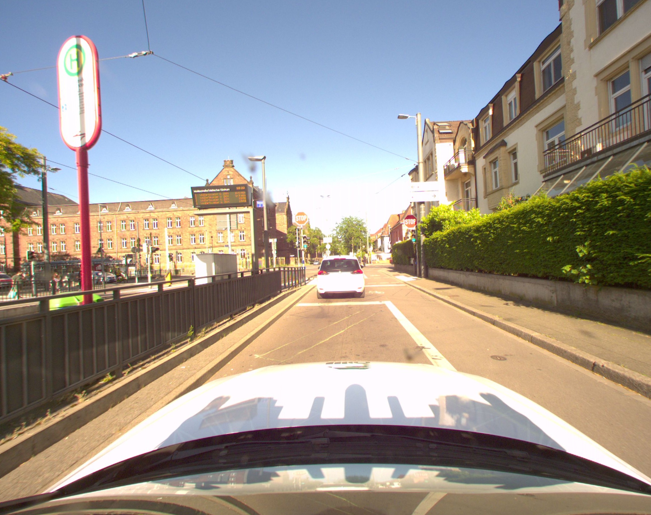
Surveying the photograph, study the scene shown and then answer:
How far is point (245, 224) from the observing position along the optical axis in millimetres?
59215

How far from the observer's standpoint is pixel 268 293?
8696 millimetres

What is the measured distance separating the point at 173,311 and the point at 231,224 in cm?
2623

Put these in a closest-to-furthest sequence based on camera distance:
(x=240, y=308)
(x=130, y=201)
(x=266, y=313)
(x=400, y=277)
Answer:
(x=240, y=308) < (x=266, y=313) < (x=400, y=277) < (x=130, y=201)

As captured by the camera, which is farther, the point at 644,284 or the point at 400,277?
the point at 400,277

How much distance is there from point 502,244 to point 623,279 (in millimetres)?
3642

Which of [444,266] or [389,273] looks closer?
[444,266]

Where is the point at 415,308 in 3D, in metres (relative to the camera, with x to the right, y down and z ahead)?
(2.62, 1.47, 7.85)

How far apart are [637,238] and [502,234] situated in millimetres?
3759

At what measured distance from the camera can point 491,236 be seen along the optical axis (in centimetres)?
833

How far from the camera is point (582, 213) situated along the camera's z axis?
16.4ft

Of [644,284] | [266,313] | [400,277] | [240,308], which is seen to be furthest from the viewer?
[400,277]

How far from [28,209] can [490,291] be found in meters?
30.4

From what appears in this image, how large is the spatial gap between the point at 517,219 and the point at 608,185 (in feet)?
8.30

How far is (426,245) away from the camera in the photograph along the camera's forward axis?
1562 cm

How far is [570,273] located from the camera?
547 cm

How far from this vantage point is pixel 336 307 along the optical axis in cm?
870

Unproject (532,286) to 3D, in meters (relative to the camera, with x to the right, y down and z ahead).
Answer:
(5.42, 0.75, 6.85)

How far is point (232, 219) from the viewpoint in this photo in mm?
28990

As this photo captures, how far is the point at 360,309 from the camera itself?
26.8 feet

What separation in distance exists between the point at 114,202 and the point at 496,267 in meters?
76.5

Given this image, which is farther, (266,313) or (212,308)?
(266,313)

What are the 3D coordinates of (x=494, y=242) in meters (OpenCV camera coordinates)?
(5.30, -0.45, 8.29)
